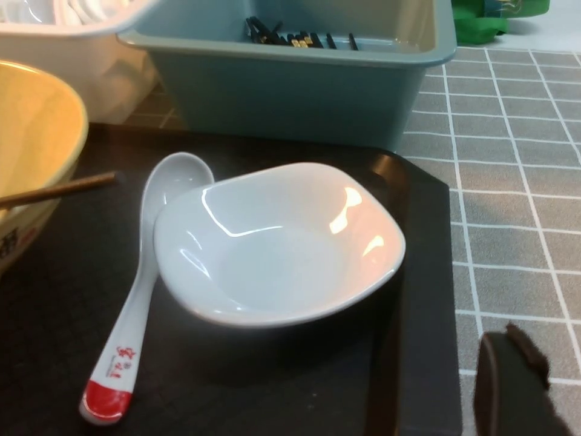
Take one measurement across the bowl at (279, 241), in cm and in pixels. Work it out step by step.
Real size: about 12.5 cm
Edge pixels: (161, 277), (392, 219)
Apparent size = sqrt((392 - 161)^2 + (277 - 219)^2) = 238 px
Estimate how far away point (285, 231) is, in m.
0.336
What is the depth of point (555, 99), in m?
0.517
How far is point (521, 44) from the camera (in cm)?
62.3
